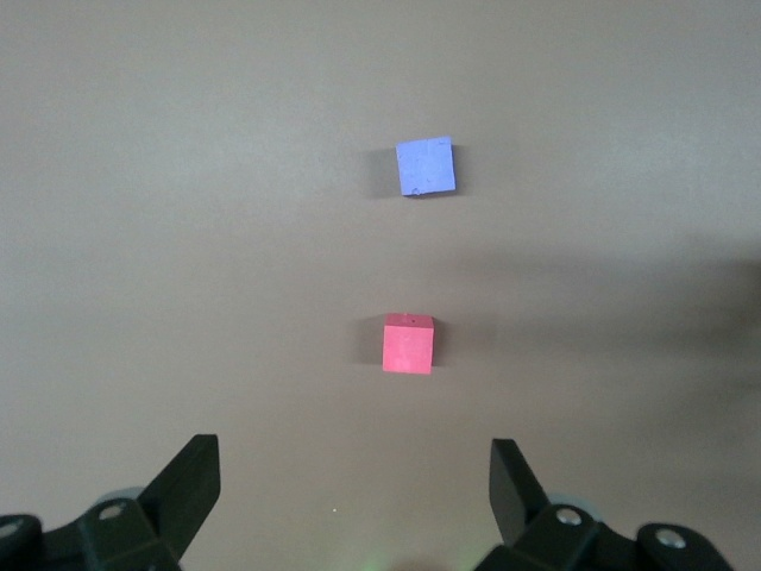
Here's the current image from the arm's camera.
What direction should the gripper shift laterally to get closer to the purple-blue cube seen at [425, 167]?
Right.
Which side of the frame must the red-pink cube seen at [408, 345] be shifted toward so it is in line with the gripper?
Left.
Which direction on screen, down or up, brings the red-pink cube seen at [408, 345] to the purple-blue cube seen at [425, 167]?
Up.
